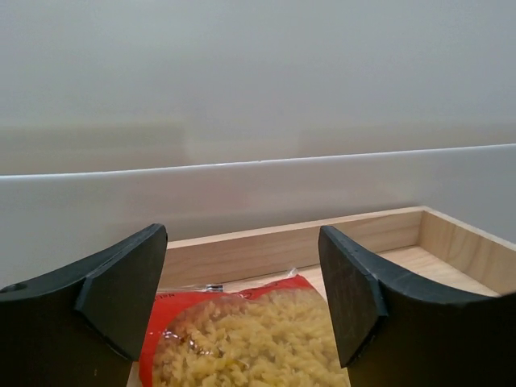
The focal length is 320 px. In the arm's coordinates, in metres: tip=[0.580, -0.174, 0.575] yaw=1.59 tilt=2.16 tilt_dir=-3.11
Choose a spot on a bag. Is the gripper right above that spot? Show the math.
Bag: pixel (242, 343)
Spot straight below the gripper: (238, 372)
Offset right in the image ~ 0.001 m
Offset up in the image ~ 0.020 m
Image right, in the arm's axes = (cos(yaw), sin(yaw)) = (cos(1.59), sin(1.59)) = (-0.019, 1.000)
Image up, in the arm's axes = (-sin(yaw), cos(yaw)) = (-1.000, -0.019)
Move = offset right * image right + offset up * image up = 0.001 * (-0.019, 1.000) + 0.020 * (-1.000, -0.019) = (-0.020, 0.001) m
New position = tip + move = (0.580, -0.174) + (-0.020, 0.001) = (0.560, -0.173) m
Distance to move = sqrt((-0.020)**2 + 0.001**2) = 0.02002 m
Lined up (within 0.02 m)? 0.02002 >= 0.02, so no
